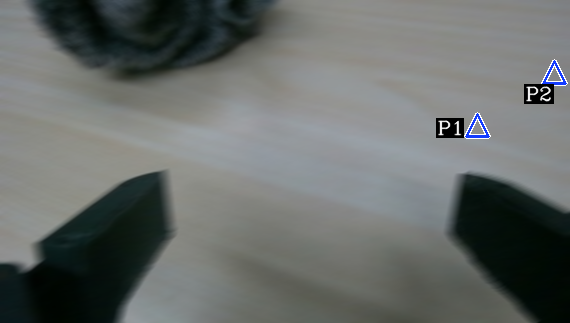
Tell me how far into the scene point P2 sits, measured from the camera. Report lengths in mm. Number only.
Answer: 145
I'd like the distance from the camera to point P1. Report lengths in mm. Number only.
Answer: 136
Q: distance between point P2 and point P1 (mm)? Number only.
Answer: 53
